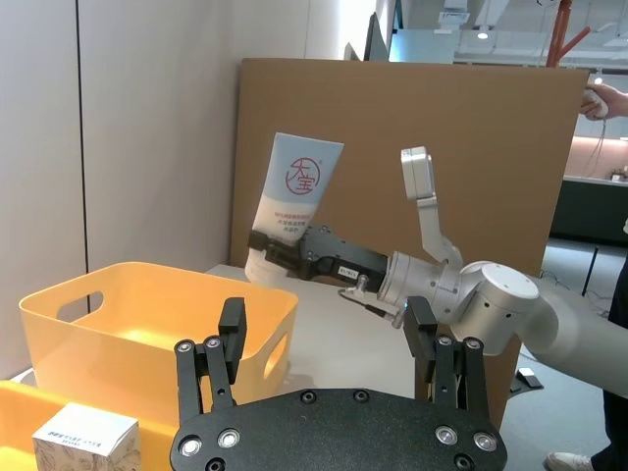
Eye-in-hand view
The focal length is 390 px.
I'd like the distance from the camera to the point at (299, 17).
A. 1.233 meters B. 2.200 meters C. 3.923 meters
A.
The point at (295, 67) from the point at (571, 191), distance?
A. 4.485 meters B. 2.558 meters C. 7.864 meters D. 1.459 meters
B.
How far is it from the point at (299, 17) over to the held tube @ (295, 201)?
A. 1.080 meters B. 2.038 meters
A.
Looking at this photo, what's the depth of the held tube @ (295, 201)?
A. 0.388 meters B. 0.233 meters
A.
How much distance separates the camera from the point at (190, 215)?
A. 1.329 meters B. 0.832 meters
B.
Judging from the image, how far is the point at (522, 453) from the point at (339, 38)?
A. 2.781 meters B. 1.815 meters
B.
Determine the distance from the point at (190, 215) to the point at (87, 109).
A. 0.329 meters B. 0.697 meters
A.
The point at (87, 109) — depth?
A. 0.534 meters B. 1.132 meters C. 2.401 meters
A.
